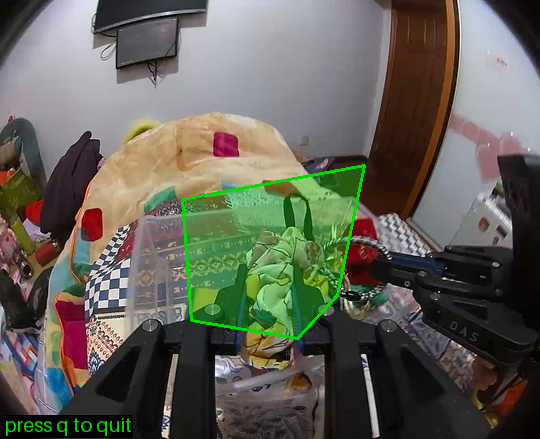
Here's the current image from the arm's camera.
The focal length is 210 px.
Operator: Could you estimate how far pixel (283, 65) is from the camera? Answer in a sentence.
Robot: The distance from the camera to pixel (283, 65) is 122.1 centimeters.
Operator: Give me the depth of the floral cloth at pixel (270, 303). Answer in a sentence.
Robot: The floral cloth at pixel (270, 303) lies at roughly 9.7 centimeters from the camera.
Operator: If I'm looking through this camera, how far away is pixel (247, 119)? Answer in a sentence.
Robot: The z-distance from the camera to pixel (247, 119) is 71.0 centimeters.
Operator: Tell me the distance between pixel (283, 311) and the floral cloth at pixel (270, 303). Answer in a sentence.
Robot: From pixel (283, 311) to the floral cloth at pixel (270, 303) it is 0.8 centimeters.
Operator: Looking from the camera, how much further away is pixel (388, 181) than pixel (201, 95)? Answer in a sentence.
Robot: Along the optical axis, pixel (388, 181) is offset behind pixel (201, 95) by 71.9 centimeters.
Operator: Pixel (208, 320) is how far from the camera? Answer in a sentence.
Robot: Judging by eye, pixel (208, 320) is 7.0 centimeters from the camera.
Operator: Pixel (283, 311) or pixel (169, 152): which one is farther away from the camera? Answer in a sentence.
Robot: When pixel (283, 311) and pixel (169, 152) are compared by camera distance, the farther is pixel (169, 152).
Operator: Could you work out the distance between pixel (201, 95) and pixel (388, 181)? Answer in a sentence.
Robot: A string stretched from pixel (201, 95) to pixel (388, 181) would measure 187.2 centimeters.
